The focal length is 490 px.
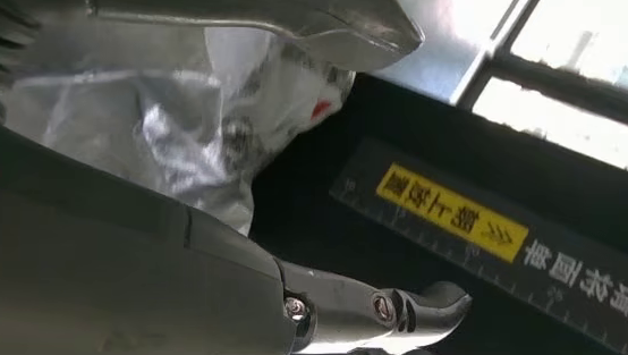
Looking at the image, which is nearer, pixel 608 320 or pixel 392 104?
pixel 608 320

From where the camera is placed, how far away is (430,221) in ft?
0.94

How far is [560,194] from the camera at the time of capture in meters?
0.27

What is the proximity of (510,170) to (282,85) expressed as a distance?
144mm

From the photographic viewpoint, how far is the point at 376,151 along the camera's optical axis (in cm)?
31.5

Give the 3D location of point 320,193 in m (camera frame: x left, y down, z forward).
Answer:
(-0.005, 0.010, 0.314)

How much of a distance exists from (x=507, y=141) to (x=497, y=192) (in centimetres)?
3.5

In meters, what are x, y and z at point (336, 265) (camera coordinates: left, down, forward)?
(-0.014, 0.053, 0.293)

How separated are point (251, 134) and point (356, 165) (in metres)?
0.09

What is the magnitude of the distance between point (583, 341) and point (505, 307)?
40mm

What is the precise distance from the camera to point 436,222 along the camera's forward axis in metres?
0.28

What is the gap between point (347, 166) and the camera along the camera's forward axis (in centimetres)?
31.6

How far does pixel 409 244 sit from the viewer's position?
0.28 m

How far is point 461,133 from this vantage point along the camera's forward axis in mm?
303

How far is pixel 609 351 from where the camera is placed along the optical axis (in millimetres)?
232
